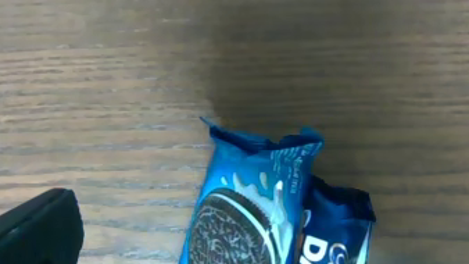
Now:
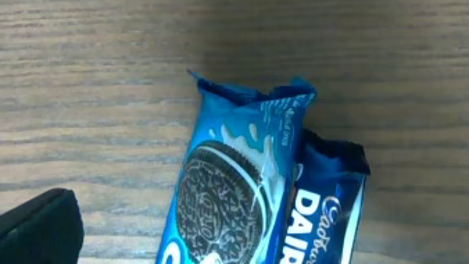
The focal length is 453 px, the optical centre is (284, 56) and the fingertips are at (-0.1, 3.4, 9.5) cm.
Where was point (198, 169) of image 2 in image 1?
[210, 216]
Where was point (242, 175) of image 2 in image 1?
[252, 223]
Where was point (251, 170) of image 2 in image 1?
[261, 217]
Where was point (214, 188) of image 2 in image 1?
[225, 235]
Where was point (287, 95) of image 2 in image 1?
[296, 144]
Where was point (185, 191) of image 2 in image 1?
[197, 237]
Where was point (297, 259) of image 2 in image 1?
out of view
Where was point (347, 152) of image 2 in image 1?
[354, 199]
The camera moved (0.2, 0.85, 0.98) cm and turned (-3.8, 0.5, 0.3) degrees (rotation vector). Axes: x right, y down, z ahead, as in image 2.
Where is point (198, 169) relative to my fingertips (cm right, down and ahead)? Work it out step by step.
Match in image 1: (210, 216)
Lens distortion: small
Without the rotation = (210, 216) rotated by (3.8, -0.5, -0.3) degrees = (208, 184)
Parallax in y = 184 - 169 = 15 px
Pixels from centre = 184 - 56 = 128 px
Depth = (focal length × move down - pixels from centre × move ahead) / parallax = (453 × 0.85 - 128 × 0.98) / 15 = (385.05 - 125.44) / 15 = 259.61 / 15 = 17.3 cm
Right of the camera = (x - centre x) × depth / focal length = (198 - 284) × 17.3 / 453 = -3.3 cm
Down from the camera = (y - centre y) × depth / focal length = (169 - 56) × 17.3 / 453 = 4.3 cm
Offset = (right, down, depth) - fingertips = (-3.3, 4.3, 17.3) - (-0.1, 3.4, 9.5) = (-3.2, 0.9, 7.8) cm
Between the fingers? no
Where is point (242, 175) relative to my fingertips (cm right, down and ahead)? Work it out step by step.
Match in image 1: (252, 223)
Lens distortion: small
Without the rotation = (252, 223) rotated by (3.8, -0.5, -0.3) degrees = (250, 190)
Parallax in y = 190 - 175 = 15 px
Pixels from centre = 190 - 56 = 134 px
Depth = (focal length × move down - pixels from centre × move ahead) / parallax = (453 × 0.85 - 134 × 0.98) / 15 = (385.05 - 131.32) / 15 = 253.73 / 15 = 16.9 cm
Right of the camera = (x - centre x) × depth / focal length = (242 - 284) × 16.9 / 453 = -1.6 cm
Down from the camera = (y - centre y) × depth / focal length = (175 - 56) × 16.9 / 453 = 4.4 cm
Offset = (right, down, depth) - fingertips = (-1.6, 4.4, 16.9) - (-0.1, 3.4, 9.5) = (-1.5, 1.0, 7.4) cm
Between the fingers? no
